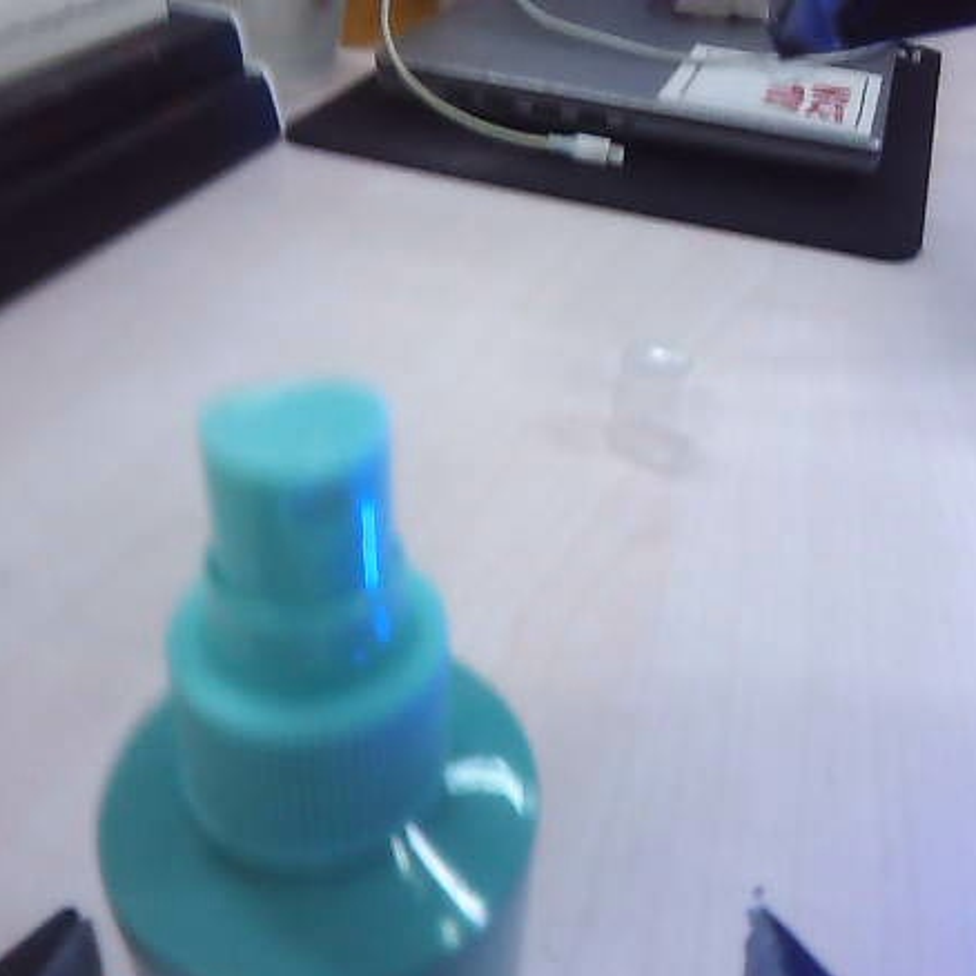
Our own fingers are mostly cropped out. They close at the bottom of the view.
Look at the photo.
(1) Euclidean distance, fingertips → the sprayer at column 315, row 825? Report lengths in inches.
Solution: The separation between the fingertips and the sprayer at column 315, row 825 measures 0.7 inches.
